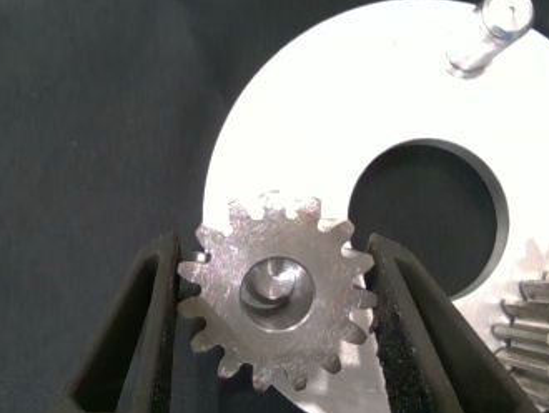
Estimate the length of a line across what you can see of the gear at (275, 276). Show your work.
Physical size ≈ 3.6 cm
Edge pixels: (272, 193), (279, 368)
Size in the image = √((279 - 272)² + (368 - 193)²) = 175 px
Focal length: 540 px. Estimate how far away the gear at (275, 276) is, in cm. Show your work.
Distance from the camera = focal length × physical size / size in the image = 540 × 3.6 / 175 = 11.1 cm
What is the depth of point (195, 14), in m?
0.17
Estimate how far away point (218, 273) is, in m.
0.11
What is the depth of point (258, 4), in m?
0.17
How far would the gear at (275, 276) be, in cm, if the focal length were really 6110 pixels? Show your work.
Distance from the camera = focal length × physical size / size in the image = 6110 × 3.6 / 175 = 125.7 cm
